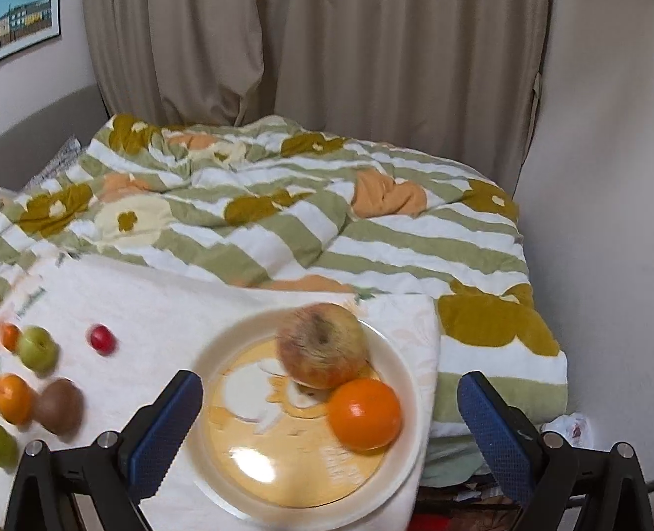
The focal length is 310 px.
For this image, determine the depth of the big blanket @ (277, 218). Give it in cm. Around 63.7 cm.
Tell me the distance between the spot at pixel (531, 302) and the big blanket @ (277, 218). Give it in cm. Around 56.0 cm.
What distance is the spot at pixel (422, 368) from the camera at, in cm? Around 26.0 cm.
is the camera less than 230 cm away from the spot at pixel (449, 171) Yes.
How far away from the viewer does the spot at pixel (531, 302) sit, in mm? Around 513 mm.
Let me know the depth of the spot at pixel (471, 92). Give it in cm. Around 100.7 cm.
